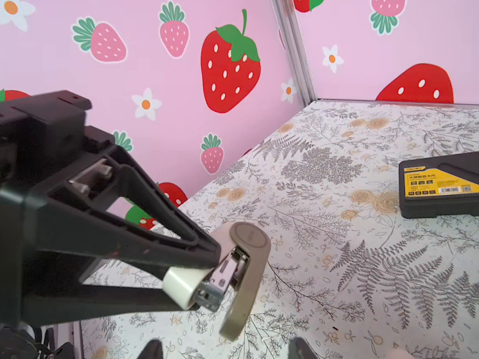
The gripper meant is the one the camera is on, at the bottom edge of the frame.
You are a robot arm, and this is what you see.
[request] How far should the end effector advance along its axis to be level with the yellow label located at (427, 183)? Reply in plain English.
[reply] Still 0.260 metres.
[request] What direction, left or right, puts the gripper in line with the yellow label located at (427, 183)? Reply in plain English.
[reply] For the yellow label located at (427, 183), it's right.
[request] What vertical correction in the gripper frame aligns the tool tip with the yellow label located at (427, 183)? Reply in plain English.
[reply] Move the gripper 0.061 metres down.
